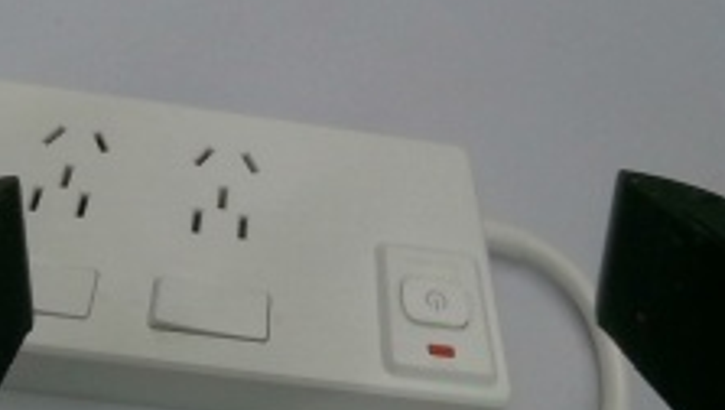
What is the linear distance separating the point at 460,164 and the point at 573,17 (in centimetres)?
14.9

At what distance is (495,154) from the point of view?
272mm

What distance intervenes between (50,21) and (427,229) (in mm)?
163

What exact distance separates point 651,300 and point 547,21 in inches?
10.14

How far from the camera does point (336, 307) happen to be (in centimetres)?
18.4

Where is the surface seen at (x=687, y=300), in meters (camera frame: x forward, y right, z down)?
(0.093, 0.038, 0.011)

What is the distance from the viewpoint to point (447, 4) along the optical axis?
0.322 m

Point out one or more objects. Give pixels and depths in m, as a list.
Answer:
- power strip (86, 245): 0.174 m

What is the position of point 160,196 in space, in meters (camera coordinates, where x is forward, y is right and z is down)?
(0.189, -0.056, -0.002)

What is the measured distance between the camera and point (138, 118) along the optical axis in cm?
20.3

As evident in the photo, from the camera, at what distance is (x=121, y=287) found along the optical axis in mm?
170

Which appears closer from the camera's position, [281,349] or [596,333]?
[281,349]

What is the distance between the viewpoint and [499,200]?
0.844 feet

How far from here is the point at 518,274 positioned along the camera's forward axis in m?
0.238

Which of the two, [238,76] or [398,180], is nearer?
[398,180]

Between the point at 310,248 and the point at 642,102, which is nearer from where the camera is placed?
the point at 310,248

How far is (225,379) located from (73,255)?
0.050 metres

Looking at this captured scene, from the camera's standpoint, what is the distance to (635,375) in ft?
0.747
